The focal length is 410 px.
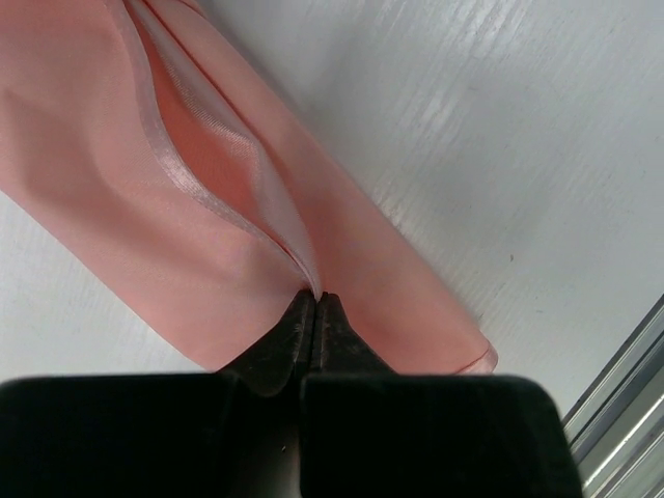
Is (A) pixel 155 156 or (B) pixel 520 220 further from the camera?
(B) pixel 520 220

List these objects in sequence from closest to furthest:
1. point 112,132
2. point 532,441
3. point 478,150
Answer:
point 532,441 → point 112,132 → point 478,150

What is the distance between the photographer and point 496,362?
191 mm

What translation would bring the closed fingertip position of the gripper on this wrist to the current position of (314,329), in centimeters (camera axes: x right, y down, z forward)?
(0.1, 0.3, -4.4)

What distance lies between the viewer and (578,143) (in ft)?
0.522

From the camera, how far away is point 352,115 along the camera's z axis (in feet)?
0.488

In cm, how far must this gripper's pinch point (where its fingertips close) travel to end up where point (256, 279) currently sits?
2.5

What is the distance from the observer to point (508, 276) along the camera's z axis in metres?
0.178

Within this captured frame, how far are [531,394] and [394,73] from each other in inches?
5.34

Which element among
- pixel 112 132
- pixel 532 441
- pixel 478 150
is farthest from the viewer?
pixel 478 150

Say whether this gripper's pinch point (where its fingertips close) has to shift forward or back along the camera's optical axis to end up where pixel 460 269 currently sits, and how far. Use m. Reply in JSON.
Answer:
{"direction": "forward", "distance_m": 0.025}

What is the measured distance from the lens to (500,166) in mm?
160

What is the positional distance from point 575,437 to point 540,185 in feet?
0.472

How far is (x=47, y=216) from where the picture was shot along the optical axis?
5.59 inches

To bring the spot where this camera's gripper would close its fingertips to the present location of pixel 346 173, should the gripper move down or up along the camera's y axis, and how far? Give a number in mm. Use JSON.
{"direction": "up", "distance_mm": 47}

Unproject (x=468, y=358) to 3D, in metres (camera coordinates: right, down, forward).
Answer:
(0.059, 0.046, 0.179)

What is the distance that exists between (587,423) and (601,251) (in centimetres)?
9.9

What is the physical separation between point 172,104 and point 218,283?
2.56 inches

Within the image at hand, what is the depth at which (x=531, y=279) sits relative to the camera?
17.9 centimetres

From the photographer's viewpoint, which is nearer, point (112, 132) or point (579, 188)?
point (112, 132)

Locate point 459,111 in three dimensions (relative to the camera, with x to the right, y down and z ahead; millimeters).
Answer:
(46, -54, 151)

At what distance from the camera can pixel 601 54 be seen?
14.8cm

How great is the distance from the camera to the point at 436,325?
0.173 m

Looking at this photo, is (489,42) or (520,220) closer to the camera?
(489,42)

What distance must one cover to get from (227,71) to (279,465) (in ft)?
0.401

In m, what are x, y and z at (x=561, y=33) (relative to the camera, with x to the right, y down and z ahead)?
(0.082, -0.080, 0.144)

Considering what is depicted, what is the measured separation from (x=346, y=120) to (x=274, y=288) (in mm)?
68
